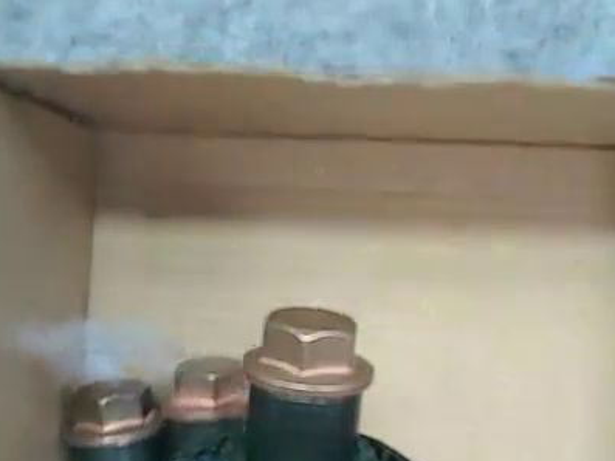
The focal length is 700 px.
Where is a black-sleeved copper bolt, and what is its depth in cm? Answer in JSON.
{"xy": [112, 418], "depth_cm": 13.7}
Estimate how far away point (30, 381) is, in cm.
12.5
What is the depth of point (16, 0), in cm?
15.0
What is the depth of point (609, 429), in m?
0.16
